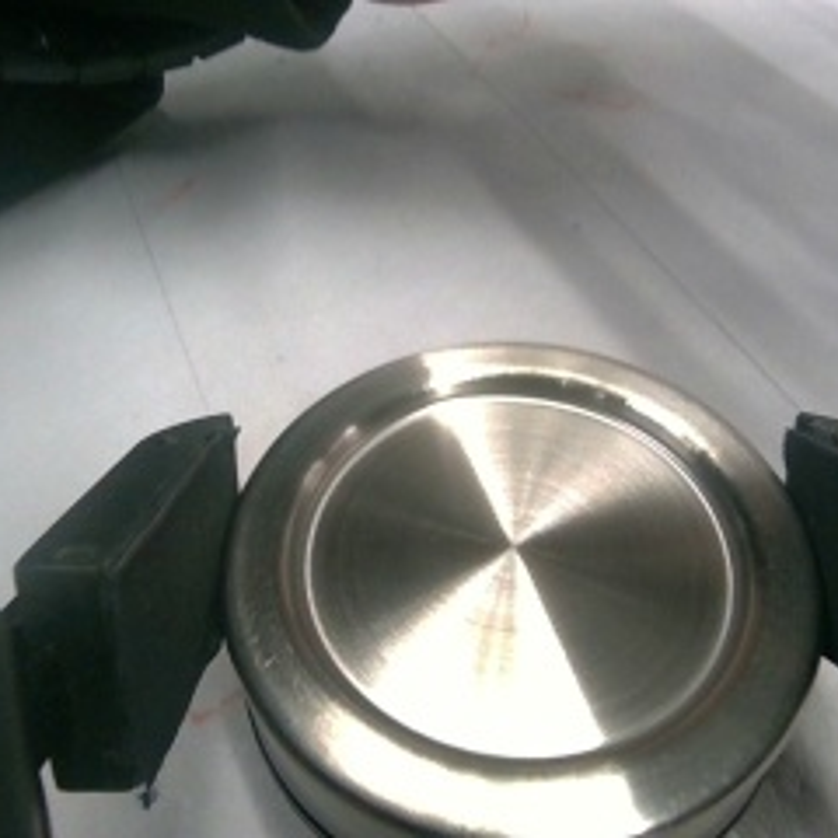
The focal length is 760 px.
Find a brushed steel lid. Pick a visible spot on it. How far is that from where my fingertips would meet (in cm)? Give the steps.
Where the fingertips would meet: at (502, 462), depth ≈ 11.2 cm
Brushed steel lid: at (522, 602), depth ≈ 7.7 cm
Ahead = object depth - fingertip depth = 7.7 - 11.2 = -3.5 cm
Right of the fingertips ≈ -0.1 cm
Down from the fingertips ≈ 1.2 cm
Straight-line distance = sqrt(ahead^2 + right^2 + down^2) = sqrt((-3.5)^2 + (-0.1)^2 + 1.2^2) = 3.7 cm
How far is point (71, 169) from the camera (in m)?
0.180
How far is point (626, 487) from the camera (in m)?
0.085
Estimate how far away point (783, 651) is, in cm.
7.3
